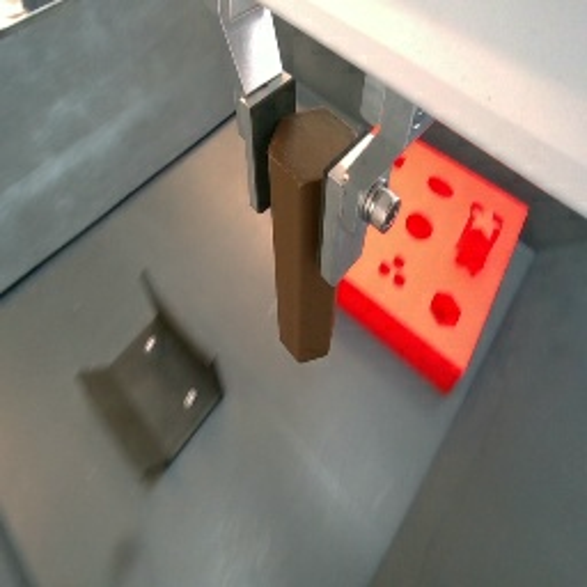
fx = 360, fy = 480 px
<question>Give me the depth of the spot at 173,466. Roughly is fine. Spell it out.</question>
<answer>Thirty-eight centimetres.</answer>
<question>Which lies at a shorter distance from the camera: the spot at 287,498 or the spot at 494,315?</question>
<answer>The spot at 287,498.</answer>
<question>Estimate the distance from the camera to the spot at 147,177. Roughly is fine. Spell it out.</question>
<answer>Fifty-six centimetres.</answer>
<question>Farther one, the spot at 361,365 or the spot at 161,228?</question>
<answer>The spot at 161,228.</answer>
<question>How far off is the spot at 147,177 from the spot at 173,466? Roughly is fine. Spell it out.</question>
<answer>Thirty-four centimetres.</answer>
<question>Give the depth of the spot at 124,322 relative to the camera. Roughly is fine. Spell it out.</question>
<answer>Forty-six centimetres.</answer>
